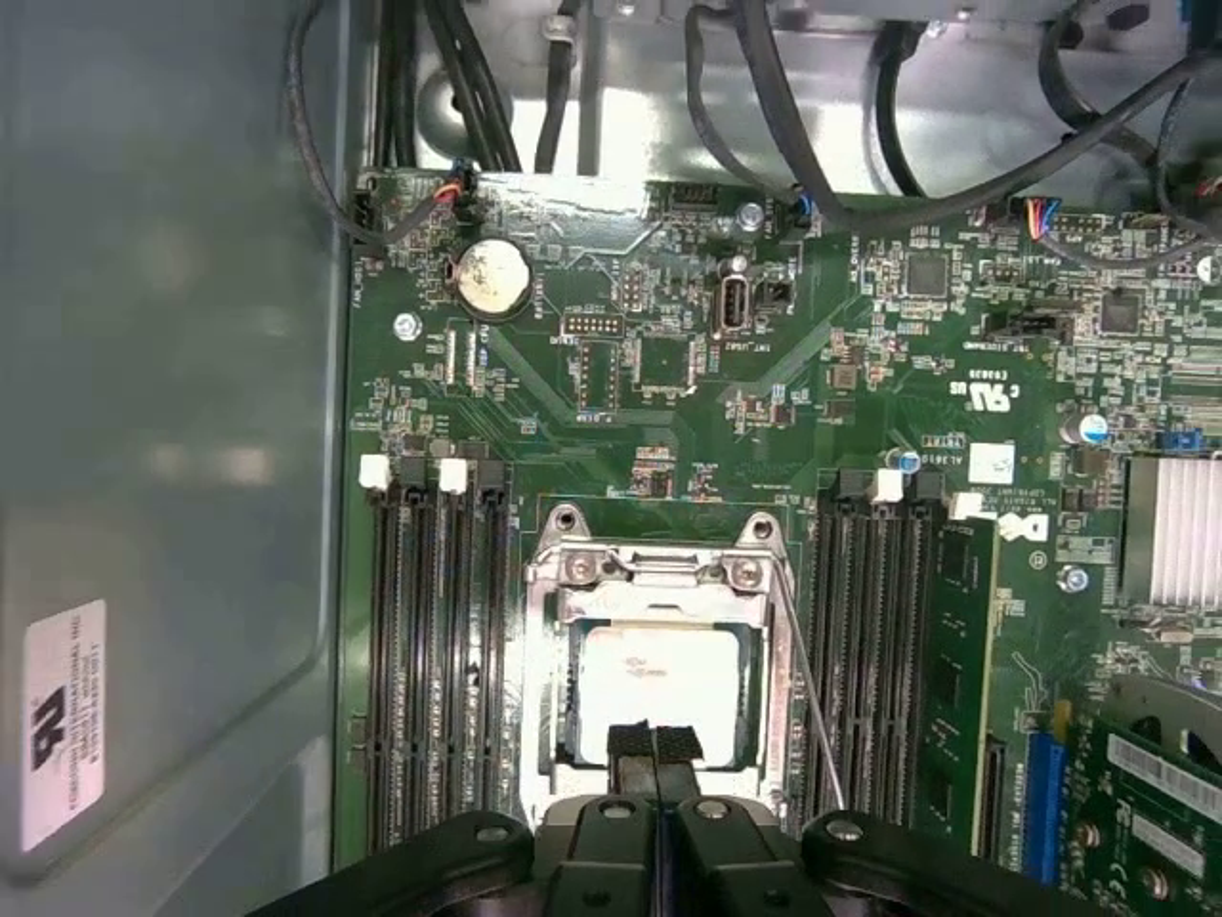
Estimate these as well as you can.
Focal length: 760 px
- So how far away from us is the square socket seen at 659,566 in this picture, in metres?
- I'd say 0.214 m.
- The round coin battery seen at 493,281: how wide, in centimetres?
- roughly 2.3 cm
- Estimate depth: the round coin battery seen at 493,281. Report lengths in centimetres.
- I'd estimate 20.9 cm.
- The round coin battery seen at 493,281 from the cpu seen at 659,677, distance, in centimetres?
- roughly 12.0 cm
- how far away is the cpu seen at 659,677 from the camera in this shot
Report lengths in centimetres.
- Roughly 21.2 cm.
